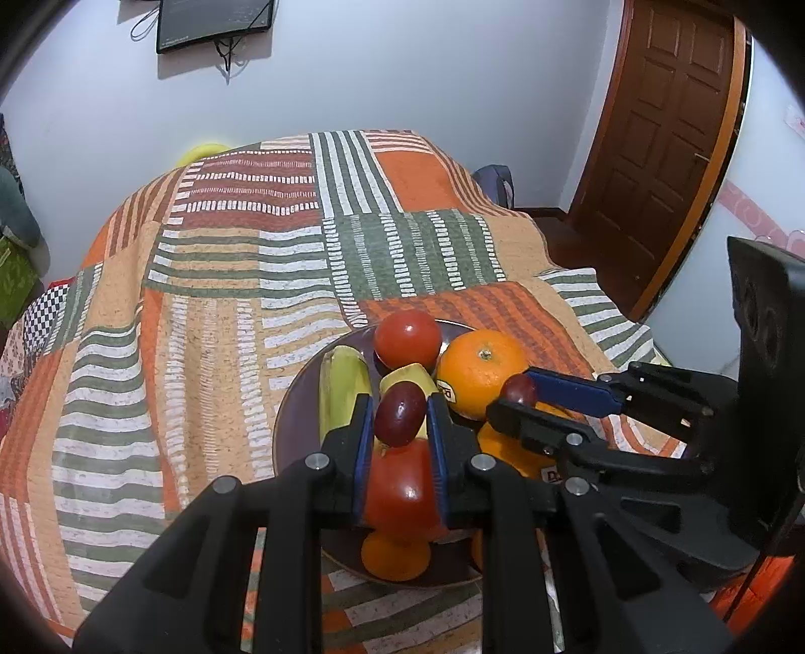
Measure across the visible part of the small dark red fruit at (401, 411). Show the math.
Physical size ≈ 2.7 cm
Edge pixels: (384, 444), (416, 384)
Size in the image = sqrt((416 - 384)^2 + (444 - 384)^2) = 68 px
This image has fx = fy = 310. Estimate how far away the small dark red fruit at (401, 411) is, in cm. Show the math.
Distance = focal length * physical size / size in the image = 310 * 2.7 / 68 = 12.3 cm
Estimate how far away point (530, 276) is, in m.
0.42
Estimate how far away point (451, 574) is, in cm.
12.6
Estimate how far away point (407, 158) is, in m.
0.47
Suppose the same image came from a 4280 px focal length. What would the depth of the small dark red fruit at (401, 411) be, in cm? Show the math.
Distance = focal length * physical size / size in the image = 4280 * 2.7 / 68 = 169.9 cm
